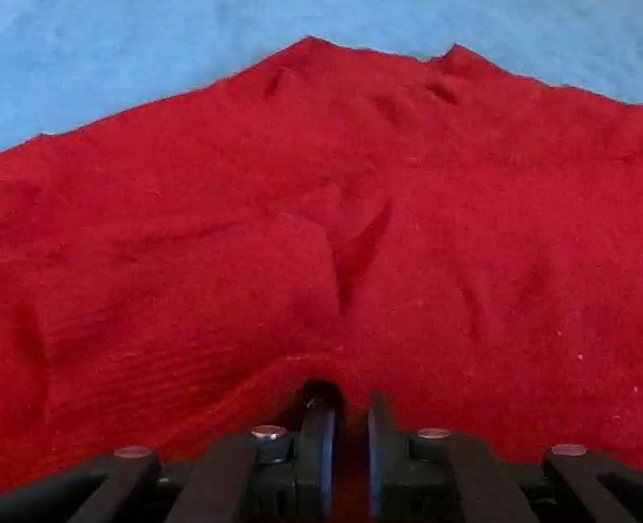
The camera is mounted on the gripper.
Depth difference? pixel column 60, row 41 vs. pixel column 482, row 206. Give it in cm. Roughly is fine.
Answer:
Roughly 9 centimetres farther from the camera.
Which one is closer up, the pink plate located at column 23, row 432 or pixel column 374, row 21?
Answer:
I can't answer that: there isn't a pink plate in the photo.
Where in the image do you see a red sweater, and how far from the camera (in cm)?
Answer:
column 524, row 255, 22 centimetres
